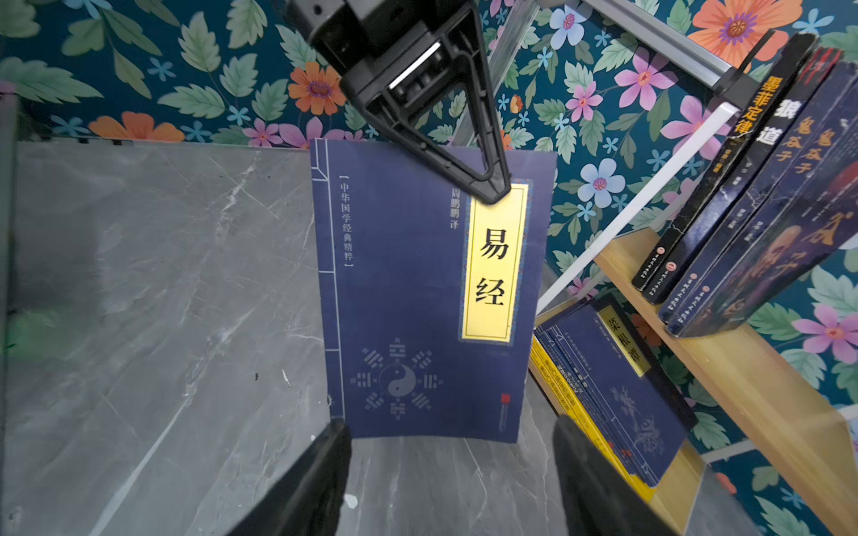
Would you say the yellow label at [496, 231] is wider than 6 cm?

no

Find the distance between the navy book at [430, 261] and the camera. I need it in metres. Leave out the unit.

0.17

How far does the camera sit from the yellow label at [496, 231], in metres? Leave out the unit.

0.17

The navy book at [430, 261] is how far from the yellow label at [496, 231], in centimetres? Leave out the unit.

4

